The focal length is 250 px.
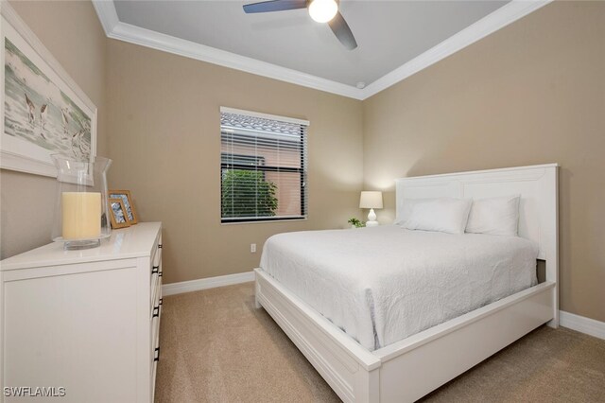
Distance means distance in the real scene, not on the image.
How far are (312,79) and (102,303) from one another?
3536 mm

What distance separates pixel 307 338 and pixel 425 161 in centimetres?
263

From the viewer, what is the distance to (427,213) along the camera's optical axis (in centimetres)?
251

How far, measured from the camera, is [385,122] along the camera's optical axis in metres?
3.76

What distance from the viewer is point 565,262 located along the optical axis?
81.8 inches

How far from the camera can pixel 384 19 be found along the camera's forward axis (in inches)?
98.0

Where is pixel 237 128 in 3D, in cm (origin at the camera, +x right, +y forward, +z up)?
(-82, 319, 93)

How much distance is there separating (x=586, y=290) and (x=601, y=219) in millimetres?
570

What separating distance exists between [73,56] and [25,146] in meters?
0.96

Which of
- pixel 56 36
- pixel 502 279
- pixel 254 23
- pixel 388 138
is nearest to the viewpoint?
pixel 56 36

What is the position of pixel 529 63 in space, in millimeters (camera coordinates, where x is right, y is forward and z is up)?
(2056, 2268, 1244)

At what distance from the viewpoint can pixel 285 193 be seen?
140 inches

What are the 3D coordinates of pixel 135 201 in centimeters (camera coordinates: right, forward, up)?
(-176, 264, 0)

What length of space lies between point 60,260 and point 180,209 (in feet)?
6.72

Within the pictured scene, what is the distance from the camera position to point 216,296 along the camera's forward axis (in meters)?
2.72

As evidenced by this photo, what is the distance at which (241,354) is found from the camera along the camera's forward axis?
1736 millimetres

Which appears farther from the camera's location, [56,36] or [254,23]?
[254,23]

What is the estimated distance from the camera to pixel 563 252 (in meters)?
2.08

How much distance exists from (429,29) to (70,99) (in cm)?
321

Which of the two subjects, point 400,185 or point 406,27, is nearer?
point 406,27

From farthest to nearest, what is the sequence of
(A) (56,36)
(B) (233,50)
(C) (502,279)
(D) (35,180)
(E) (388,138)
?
1. (E) (388,138)
2. (B) (233,50)
3. (C) (502,279)
4. (A) (56,36)
5. (D) (35,180)

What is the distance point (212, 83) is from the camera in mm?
3023

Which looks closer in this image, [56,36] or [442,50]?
[56,36]
